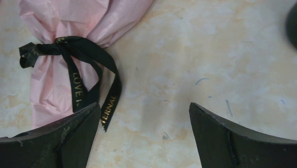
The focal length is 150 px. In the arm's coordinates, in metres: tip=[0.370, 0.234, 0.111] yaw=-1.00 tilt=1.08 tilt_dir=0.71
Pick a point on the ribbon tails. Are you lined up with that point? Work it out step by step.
Ribbon tails: at (112, 99)
Where the gripper would land if lowered vertically: (160, 109)
Gap right in the picture ~ -0.083 m
Gap up in the picture ~ 0.017 m
Picture right, in the arm's axes = (cos(yaw), sin(yaw)) = (cos(-1.00), sin(-1.00)) = (0.540, -0.841)
Picture up, in the arm's axes = (-sin(yaw), cos(yaw)) = (0.841, 0.540)
Move = gap right * picture right + gap up * picture up = -0.083 * (0.540, -0.841) + 0.017 * (0.841, 0.540) = (-0.031, 0.079) m
Goal = tip + move = (0.370, 0.234) + (-0.031, 0.079) = (0.339, 0.313) m
Length of the move = sqrt((-0.031)**2 + 0.079**2) = 0.085 m
Lined up (within 0.02 m)? 0.085 >= 0.02, so no
